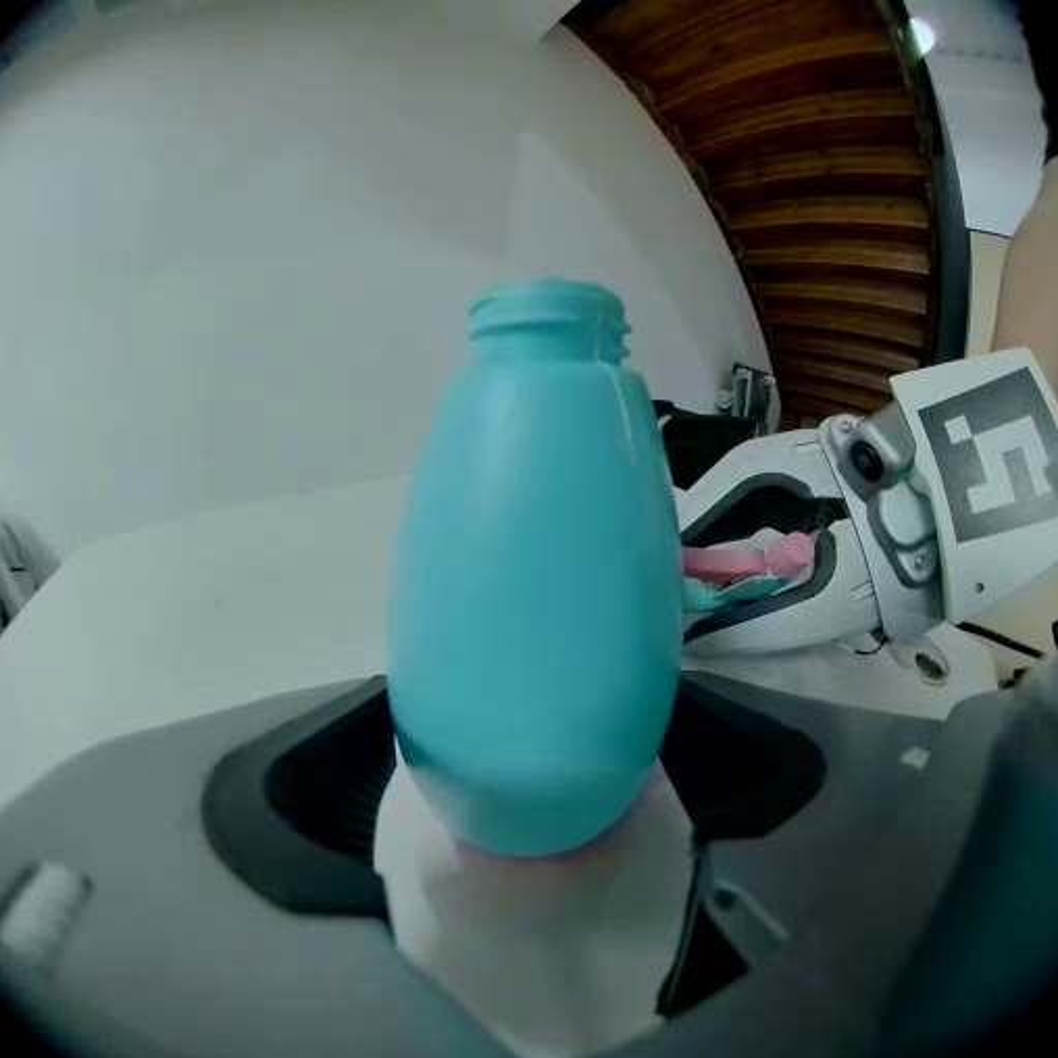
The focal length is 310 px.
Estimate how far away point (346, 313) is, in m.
0.726
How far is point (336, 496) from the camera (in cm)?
34.6
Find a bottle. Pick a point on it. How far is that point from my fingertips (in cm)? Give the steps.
Where the fingertips would meet: pixel (553, 671), depth ≈ 11.0 cm
Bottle: pixel (538, 590), depth ≈ 6.3 cm
Forward = object depth - fingertip depth = 6.3 - 11.0 = -4.7 cm
Right of the fingertips ≈ -0.7 cm
Down from the fingertips ≈ -4.1 cm
Distance = sqrt(forward^2 + right^2 + down^2) = sqrt((-4.7)^2 + (-0.7)^2 + (-4.1)^2) = 6.3 cm
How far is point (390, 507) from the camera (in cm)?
33.3
